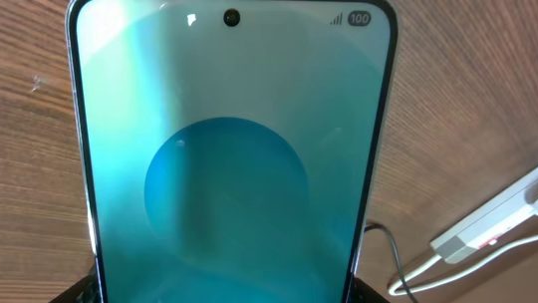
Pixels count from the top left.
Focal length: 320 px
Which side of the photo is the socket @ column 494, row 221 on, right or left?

right

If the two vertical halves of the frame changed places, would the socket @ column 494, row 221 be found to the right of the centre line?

no

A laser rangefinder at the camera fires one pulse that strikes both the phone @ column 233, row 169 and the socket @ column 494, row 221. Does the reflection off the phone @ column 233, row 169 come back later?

no

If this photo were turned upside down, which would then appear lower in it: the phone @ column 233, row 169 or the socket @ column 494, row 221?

the phone

